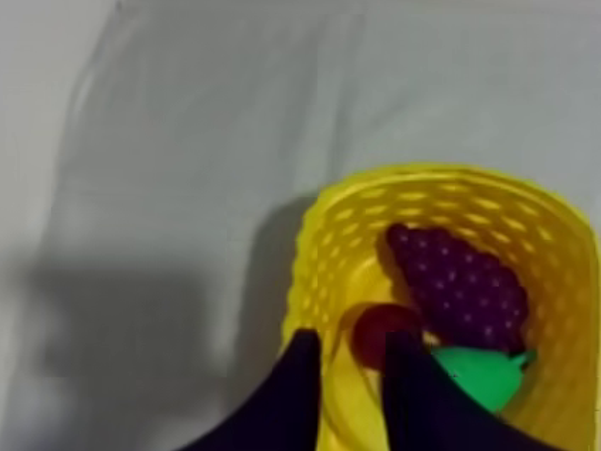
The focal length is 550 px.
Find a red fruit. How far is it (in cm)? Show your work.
Location: (367, 329)
Opposite edges: (354, 354), (411, 309)
Apparent size = √((411 − 354)² + (354 − 309)²) = 73 px
Real size ≈ 5.2 cm
Distance from the camera = focal length × real size ÷ apparent size = 550 × 5.2 ÷ 73 = 39.2 cm
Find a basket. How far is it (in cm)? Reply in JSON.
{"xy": [513, 220], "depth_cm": 36.9}
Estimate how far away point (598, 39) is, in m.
0.495
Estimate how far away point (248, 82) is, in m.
0.488
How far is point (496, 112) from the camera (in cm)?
47.0
